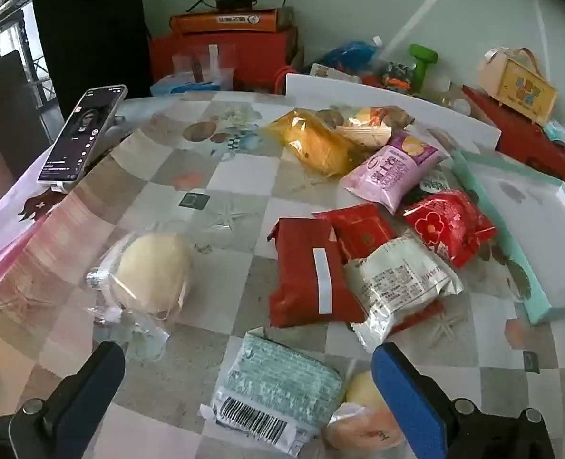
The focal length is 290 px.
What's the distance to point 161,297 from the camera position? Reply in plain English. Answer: About 146 millimetres from the camera.
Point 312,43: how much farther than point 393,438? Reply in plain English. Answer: 535 millimetres farther.
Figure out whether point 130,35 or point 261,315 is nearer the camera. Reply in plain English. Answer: Point 261,315 is nearer.
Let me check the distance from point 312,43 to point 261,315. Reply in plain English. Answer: It comes to 723 millimetres.
